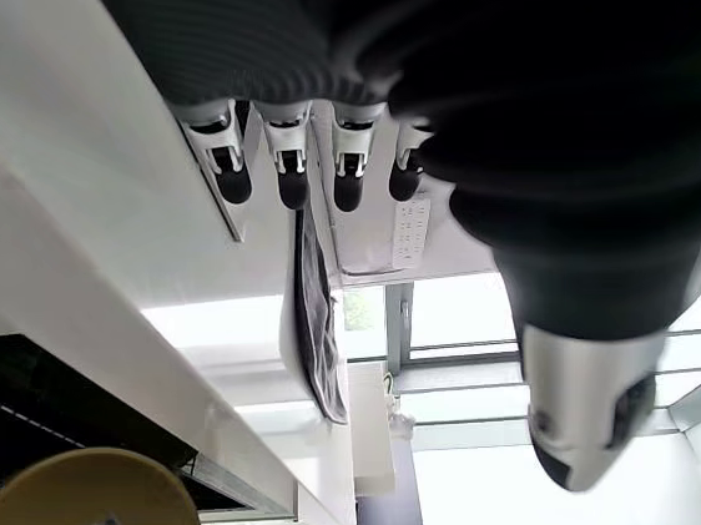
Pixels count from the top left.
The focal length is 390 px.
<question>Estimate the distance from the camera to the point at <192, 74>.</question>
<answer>80 millimetres</answer>
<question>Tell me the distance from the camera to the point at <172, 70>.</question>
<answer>80 millimetres</answer>
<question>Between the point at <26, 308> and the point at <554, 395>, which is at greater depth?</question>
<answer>the point at <26, 308></answer>
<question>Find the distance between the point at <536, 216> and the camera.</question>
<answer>70 millimetres</answer>
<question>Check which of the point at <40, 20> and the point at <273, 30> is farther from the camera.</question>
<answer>the point at <40, 20></answer>
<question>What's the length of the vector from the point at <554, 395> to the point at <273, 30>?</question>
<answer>97 millimetres</answer>
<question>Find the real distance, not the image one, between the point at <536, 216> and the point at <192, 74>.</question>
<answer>73 millimetres</answer>
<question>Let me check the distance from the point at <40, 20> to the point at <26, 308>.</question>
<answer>96 millimetres</answer>
